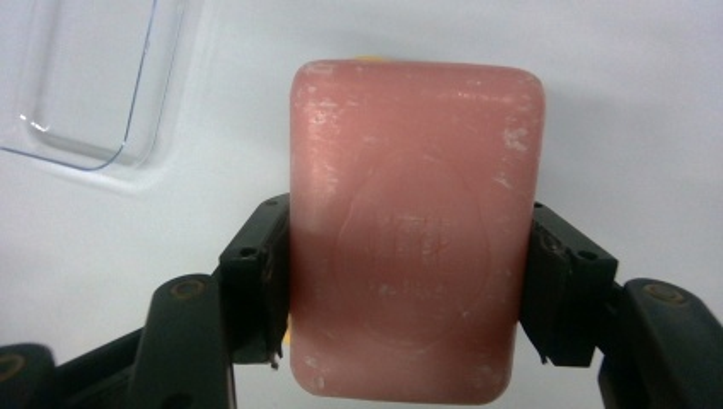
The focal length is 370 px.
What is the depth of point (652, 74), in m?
0.17
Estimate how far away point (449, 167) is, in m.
0.07
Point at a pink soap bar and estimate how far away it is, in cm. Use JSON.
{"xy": [418, 132], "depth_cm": 7.3}
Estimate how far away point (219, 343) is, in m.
0.05
